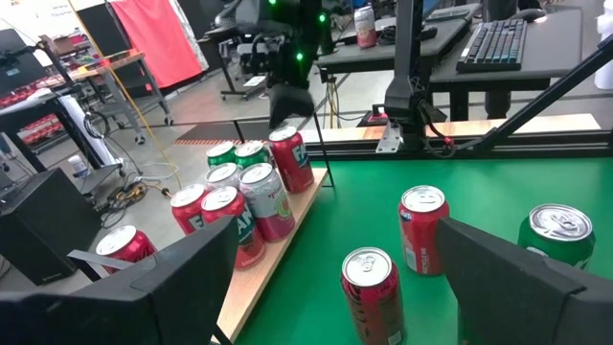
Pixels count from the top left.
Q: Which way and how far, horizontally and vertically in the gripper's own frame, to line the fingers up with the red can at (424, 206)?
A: The gripper should go 0.136 meters to the right and 0.117 meters down.
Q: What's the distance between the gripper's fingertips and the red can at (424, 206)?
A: Distance is 0.317 meters.
